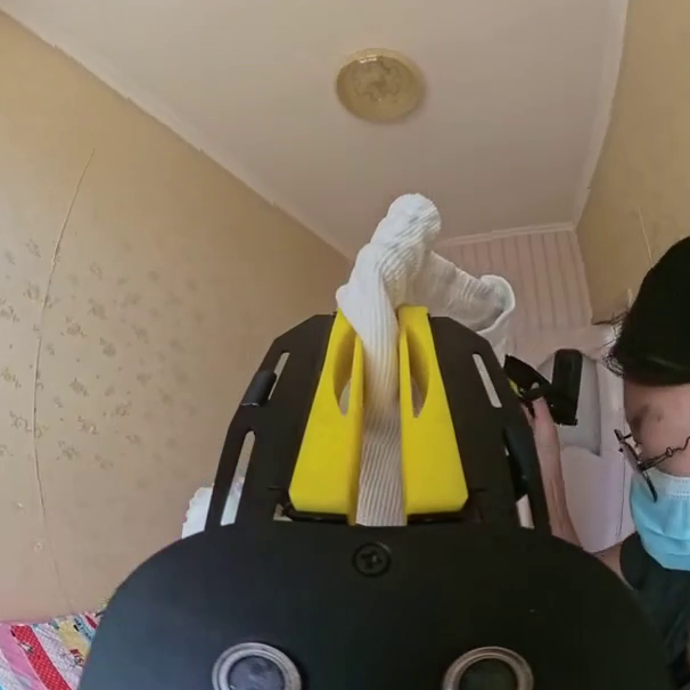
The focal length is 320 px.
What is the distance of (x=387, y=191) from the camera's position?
221.1 cm

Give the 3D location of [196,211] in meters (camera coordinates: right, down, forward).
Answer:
(-0.949, -0.801, 1.780)

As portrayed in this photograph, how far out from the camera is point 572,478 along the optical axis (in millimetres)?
2191

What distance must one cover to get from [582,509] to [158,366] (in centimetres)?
335.7

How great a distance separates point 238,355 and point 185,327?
419 mm

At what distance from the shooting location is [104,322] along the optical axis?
1.31 metres

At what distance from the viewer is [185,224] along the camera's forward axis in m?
1.72

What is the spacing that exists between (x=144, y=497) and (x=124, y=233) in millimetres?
1327

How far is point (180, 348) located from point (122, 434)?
1.842ft

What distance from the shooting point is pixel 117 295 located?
137.9 cm

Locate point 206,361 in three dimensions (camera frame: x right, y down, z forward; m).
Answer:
(-0.820, 0.108, 1.819)

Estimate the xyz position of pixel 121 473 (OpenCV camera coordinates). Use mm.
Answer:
(-1095, 636, 1297)

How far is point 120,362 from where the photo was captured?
1.38 metres

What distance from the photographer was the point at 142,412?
4.764 feet

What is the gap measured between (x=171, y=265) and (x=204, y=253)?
25.2 cm

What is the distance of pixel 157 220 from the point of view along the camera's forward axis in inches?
61.54

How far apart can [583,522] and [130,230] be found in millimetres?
3935

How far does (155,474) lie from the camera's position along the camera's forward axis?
4.766ft
